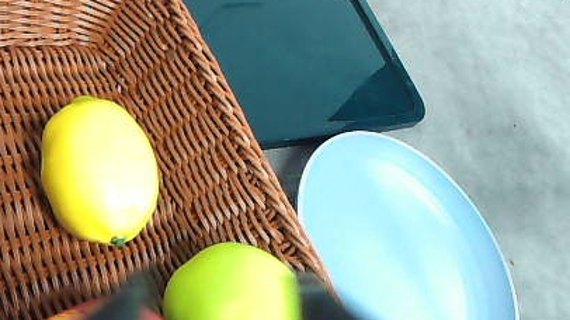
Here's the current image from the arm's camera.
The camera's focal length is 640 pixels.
Measuring the yellow lemon's sideways offset from the gripper along the camera's right-to-left axis, is it negative or positive?
positive

Assuming grippers parked at each side edge of the image and the closer one picks things up, will the left gripper pick up the empty light-blue plate seen at (x=409, y=257)?
no

